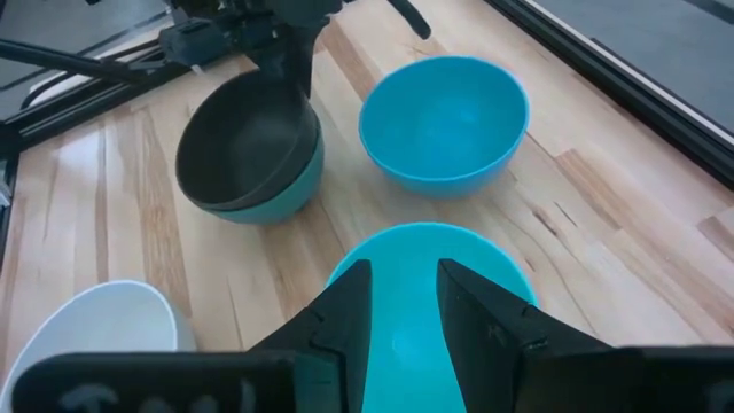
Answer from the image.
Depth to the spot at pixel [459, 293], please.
about 0.086 meters
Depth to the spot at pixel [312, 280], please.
about 0.361 meters
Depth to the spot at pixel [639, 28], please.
about 1.627 meters
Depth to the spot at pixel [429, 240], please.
about 0.288 meters
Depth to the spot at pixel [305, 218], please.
about 0.400 meters
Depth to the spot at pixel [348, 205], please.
about 0.397 meters
